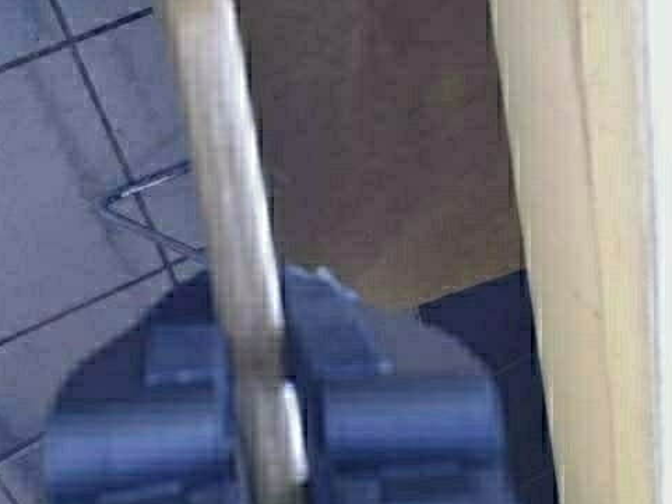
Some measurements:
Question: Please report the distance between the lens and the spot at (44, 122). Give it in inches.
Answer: 33.0 inches

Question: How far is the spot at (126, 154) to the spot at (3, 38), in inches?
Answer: 6.1 inches

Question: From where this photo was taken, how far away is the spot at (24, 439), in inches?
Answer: 38.7 inches

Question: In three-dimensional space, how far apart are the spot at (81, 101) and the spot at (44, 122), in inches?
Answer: 1.5 inches

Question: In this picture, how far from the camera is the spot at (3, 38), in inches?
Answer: 31.2 inches

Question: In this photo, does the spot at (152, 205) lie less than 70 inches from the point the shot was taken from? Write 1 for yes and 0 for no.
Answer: 1

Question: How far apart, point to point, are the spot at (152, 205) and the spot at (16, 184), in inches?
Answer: 5.2 inches

